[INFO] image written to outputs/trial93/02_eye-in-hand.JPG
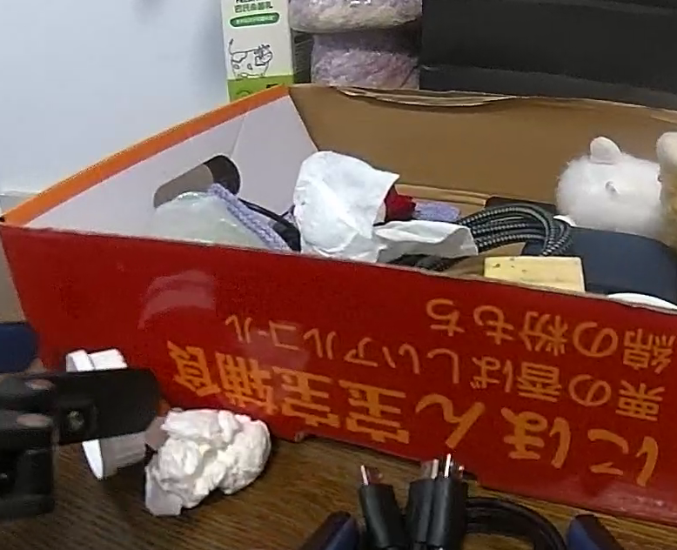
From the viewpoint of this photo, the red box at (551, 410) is 15 cm away.
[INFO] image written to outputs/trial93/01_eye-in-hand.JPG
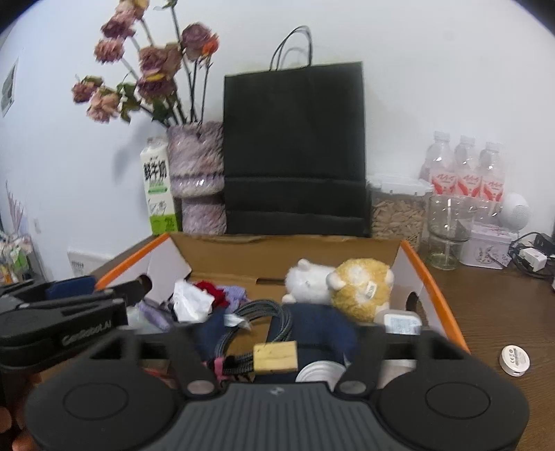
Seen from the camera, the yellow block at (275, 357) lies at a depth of 18 cm.
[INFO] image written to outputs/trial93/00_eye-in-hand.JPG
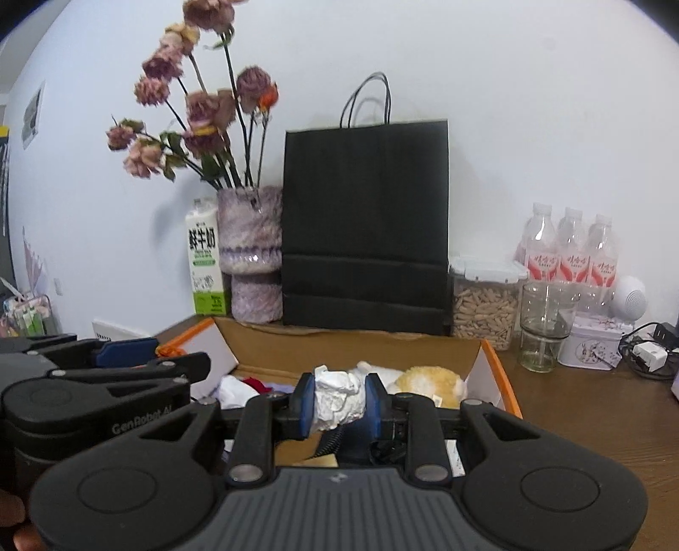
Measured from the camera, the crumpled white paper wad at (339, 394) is 14 cm away.
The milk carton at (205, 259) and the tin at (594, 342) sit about 69 cm from each other.
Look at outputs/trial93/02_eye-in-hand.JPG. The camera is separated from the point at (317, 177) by 29 cm.
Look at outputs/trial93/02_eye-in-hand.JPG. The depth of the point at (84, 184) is 27 cm.
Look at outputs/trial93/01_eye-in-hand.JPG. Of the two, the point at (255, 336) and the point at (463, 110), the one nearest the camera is the point at (255, 336).
